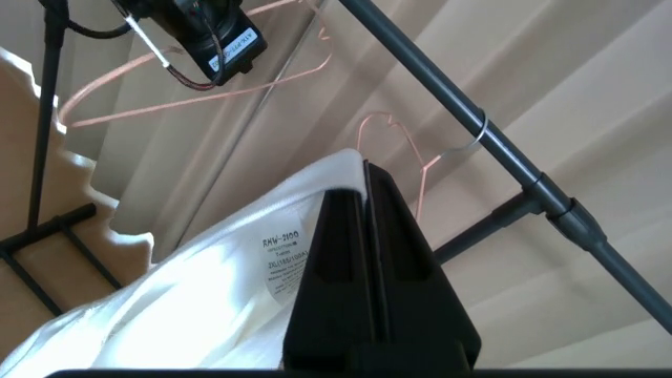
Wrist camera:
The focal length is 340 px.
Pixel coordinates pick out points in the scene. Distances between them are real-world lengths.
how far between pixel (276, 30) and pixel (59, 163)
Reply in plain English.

I get 101.4 centimetres.

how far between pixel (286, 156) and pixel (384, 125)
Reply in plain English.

I get 25.5 centimetres.

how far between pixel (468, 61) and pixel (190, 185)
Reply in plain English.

I get 79.5 centimetres.

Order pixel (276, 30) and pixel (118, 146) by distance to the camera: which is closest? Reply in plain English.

It's pixel (276, 30).

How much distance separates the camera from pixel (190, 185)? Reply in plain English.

97.3 centimetres.

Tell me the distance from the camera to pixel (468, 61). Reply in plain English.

It's about 49.9 centimetres away.

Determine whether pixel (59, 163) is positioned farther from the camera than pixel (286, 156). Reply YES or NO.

YES.

